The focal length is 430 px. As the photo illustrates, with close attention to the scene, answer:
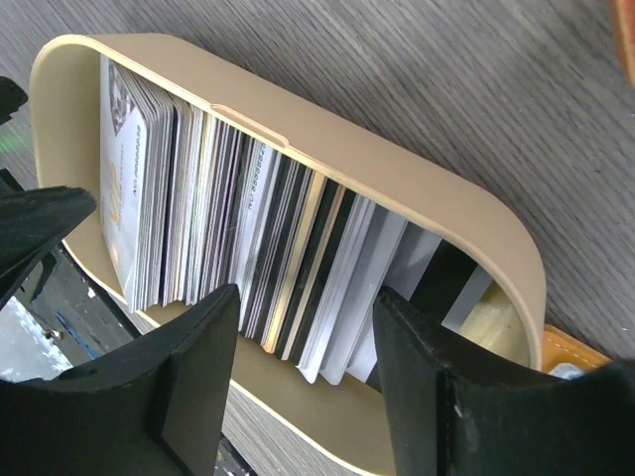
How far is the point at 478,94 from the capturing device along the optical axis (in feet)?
0.40

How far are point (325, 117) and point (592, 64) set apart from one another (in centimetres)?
7.0

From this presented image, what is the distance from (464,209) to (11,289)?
15.6 cm

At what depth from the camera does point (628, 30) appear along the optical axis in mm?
64

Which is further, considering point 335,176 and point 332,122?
point 332,122

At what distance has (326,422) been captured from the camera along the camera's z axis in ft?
0.52

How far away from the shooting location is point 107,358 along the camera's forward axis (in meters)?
0.09

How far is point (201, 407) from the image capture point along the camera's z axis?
99 mm

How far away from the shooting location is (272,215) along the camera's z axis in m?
0.14

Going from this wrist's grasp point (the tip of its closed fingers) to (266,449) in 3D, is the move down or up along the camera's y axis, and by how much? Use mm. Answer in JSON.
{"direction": "down", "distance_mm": 108}

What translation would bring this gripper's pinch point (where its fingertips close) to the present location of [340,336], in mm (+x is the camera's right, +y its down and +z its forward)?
(13, 15, 1)

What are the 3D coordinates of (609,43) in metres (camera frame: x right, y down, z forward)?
(0.070, -0.047, 0.103)

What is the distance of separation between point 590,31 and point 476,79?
0.03 metres

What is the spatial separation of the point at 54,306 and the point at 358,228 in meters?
0.29

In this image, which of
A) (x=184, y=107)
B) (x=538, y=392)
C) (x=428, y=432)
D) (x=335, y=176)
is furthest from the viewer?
(x=184, y=107)

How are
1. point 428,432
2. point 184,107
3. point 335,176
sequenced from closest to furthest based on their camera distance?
point 428,432 → point 335,176 → point 184,107

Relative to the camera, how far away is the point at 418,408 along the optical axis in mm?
88

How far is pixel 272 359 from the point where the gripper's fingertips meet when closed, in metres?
0.04

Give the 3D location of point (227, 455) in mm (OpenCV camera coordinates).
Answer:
(-60, 146, 283)

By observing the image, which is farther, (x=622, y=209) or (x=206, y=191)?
(x=206, y=191)

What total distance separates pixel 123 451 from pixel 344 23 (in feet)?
0.41

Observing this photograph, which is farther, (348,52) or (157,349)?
(348,52)

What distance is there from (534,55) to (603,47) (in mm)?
15

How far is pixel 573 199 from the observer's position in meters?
0.12

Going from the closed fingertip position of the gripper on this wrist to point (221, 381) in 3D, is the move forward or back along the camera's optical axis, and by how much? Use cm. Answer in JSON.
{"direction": "back", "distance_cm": 2.9}

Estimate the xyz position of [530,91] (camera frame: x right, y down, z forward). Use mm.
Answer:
(57, -39, 115)

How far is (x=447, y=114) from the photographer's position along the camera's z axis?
5.03 inches
